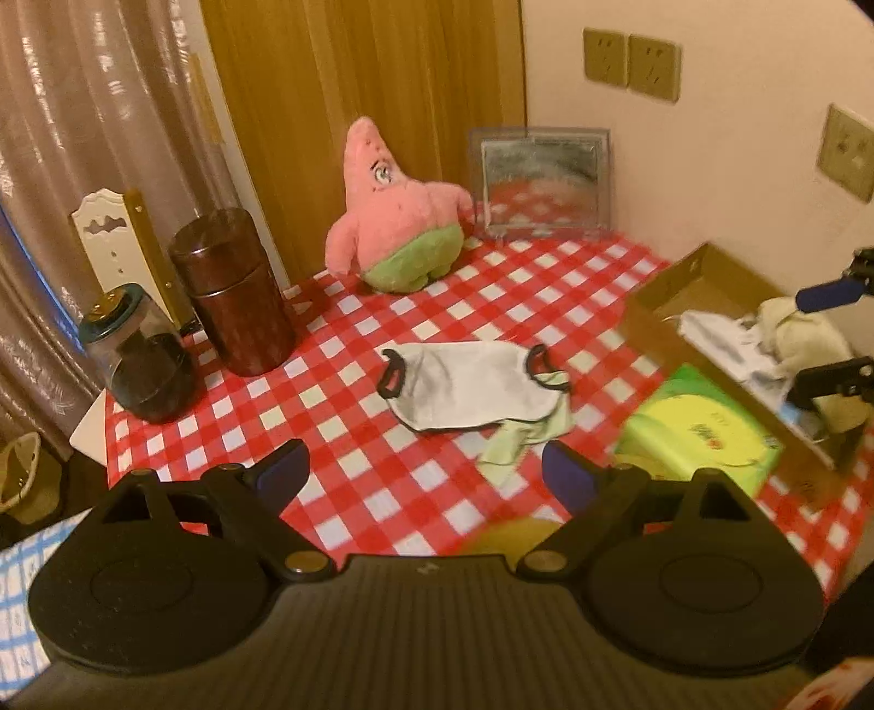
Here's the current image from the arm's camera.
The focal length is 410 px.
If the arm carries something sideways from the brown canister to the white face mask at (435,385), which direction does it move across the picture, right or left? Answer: right
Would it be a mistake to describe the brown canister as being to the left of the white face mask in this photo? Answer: no
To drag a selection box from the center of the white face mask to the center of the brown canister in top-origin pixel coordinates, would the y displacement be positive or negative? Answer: negative
